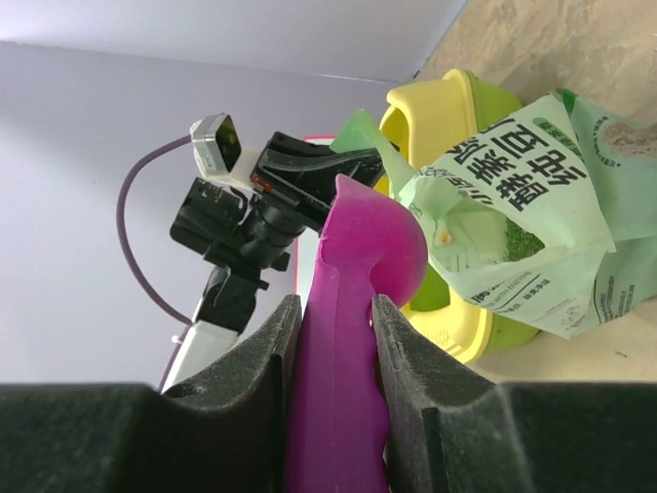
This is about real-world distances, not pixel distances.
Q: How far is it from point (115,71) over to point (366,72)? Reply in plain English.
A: The distance is about 56.3 cm.
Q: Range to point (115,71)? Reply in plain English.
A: That's 99.6 cm.
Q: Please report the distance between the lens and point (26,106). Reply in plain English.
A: Somewhere near 96.4 cm.
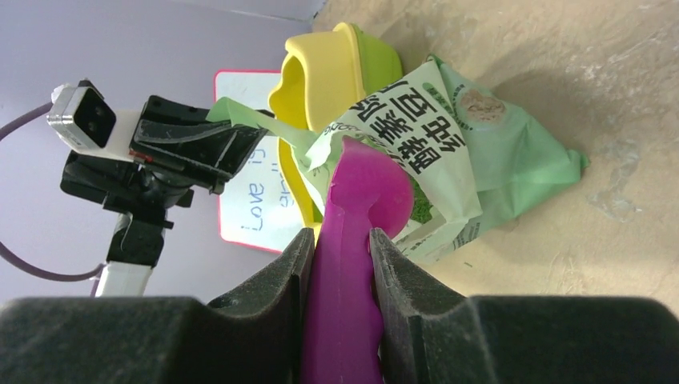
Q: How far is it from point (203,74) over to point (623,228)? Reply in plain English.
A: The distance is about 93.2 cm.
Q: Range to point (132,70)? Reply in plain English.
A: That's 83.8 cm.
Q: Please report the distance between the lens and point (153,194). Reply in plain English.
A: Somewhere near 39.7 cm.
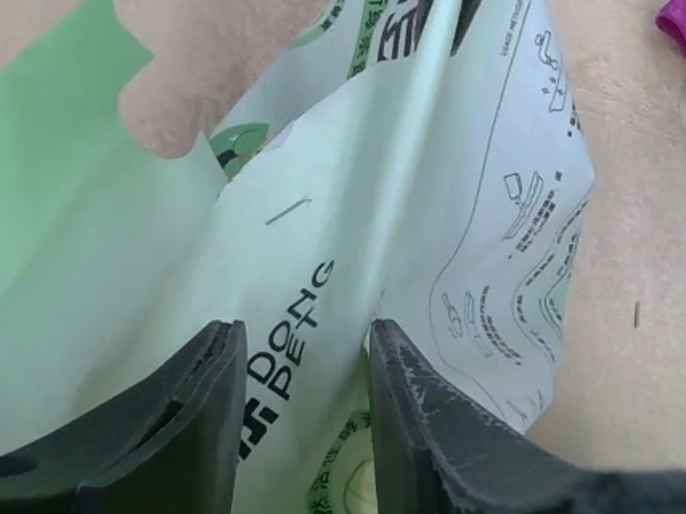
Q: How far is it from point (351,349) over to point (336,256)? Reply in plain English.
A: The distance is about 2.1 cm.
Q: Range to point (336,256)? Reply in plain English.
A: That's 15.3 cm.
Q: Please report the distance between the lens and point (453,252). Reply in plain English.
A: Somewhere near 20.1 cm.
